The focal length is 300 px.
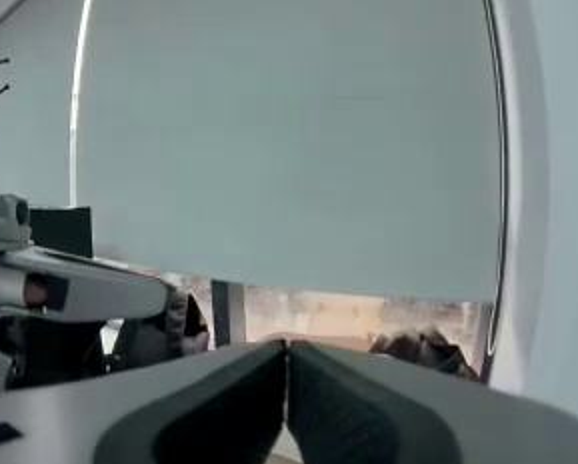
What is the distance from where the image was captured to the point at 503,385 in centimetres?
70.4

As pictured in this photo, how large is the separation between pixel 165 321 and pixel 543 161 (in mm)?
1220

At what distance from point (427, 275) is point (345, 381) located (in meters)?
0.783

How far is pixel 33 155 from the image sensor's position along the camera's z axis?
1364 mm

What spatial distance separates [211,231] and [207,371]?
931 mm

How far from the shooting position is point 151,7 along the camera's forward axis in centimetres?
96.9

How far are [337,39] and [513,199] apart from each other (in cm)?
66.2

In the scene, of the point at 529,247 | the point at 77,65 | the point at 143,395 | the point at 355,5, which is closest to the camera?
the point at 143,395

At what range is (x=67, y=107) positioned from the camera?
1.210 meters

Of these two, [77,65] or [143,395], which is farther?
[77,65]

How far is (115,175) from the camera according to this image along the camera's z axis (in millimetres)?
1124

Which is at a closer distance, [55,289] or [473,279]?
[55,289]

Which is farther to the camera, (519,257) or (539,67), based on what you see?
(519,257)

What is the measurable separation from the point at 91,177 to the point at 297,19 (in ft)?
3.512

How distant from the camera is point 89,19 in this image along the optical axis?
110.9 centimetres

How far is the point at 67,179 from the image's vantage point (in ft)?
4.114

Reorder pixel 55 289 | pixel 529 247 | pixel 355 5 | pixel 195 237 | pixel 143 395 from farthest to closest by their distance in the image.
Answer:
1. pixel 195 237
2. pixel 355 5
3. pixel 529 247
4. pixel 55 289
5. pixel 143 395

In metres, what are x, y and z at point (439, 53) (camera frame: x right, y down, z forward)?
(0.410, -0.477, 0.681)

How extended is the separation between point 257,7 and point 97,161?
0.912m

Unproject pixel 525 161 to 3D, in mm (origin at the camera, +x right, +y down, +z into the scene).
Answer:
(584, -161, 620)

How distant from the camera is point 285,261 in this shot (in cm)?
90.7

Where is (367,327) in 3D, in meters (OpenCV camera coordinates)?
(0.297, 0.370, 1.139)

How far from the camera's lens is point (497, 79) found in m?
0.643
